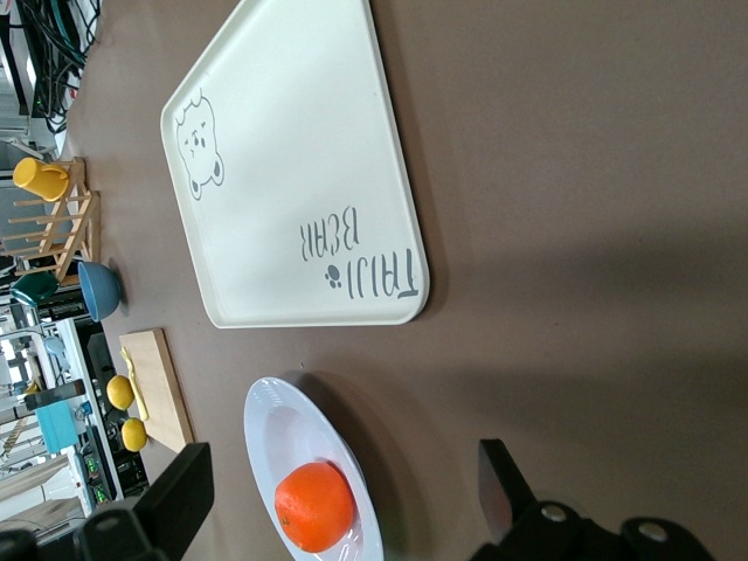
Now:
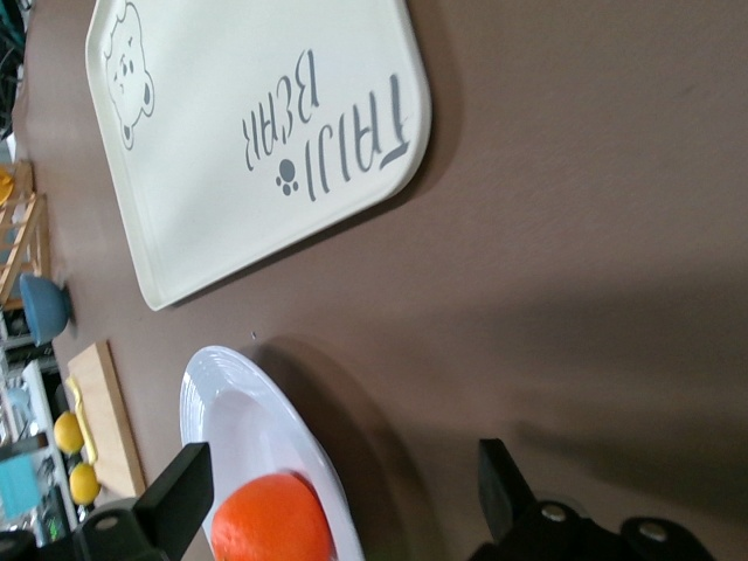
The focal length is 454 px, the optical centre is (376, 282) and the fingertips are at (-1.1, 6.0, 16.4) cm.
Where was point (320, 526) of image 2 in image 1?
[348, 498]
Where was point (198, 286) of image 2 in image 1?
[258, 325]
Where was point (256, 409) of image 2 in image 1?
[302, 419]
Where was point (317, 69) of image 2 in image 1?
[358, 221]
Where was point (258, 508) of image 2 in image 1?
[307, 486]
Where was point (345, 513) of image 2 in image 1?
[364, 490]
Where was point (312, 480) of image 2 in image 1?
[341, 467]
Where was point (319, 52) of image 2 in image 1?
[360, 211]
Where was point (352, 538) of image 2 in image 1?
[369, 507]
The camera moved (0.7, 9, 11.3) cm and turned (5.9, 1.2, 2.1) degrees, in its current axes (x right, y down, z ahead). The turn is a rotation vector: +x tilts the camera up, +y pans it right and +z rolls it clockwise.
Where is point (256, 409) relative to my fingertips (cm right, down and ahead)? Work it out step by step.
Match in image 1: (302, 419)
Lens distortion: small
Without the rotation = (302, 419) rotated by (-5.9, -1.2, -2.1) degrees = (295, 475)
Disparity in y = 475 − 409 = 66 px
Pixels from centre = 475 − 282 = 193 px
Depth = (focal length × move down − pixels from centre × move ahead) / disparity = (454 × 9 − 193 × 11.3) / 66 = (4086 − 2180.9) / 66 = 1905.1 / 66 = 28.9 cm
Right of the camera = (x − centre x) × depth / focal length = (256 − 376) × 28.9 / 454 = -7.6 cm
Down from the camera = (y − centre y) × depth / focal length = (409 − 282) × 28.9 / 454 = 8.1 cm
From the fingertips = (right, down, depth) − fingertips = (-7.6, 8.1, 28.9) − (-1.1, 6.0, 16.4) = (-6.5, 2.1, 12.5) cm
Between the fingers? no
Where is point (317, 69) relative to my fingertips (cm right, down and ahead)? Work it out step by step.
Match in image 1: (358, 221)
Lens distortion: small
Without the rotation = (358, 221) rotated by (-5.9, -1.2, -2.1) degrees = (347, 269)
Disparity in y = 269 − 69 = 200 px
Pixels from centre = 269 − 282 = -13 px
Depth = (focal length × move down − pixels from centre × move ahead) / disparity = (454 × 9 − (-13) × 11.3) / 200 = (4086 − (-146.9)) / 200 = 4232.9 / 200 = 21.2 cm
Right of the camera = (x − centre x) × depth / focal length = (317 − 376) × 21.2 / 454 = -2.8 cm
Down from the camera = (y − centre y) × depth / focal length = (69 − 282) × 21.2 / 454 = -9.9 cm
From the fingertips = (right, down, depth) − fingertips = (-2.8, -9.9, 21.2) − (-1.1, 6.0, 16.4) = (-1.7, -15.9, 4.8) cm
Between the fingers? no
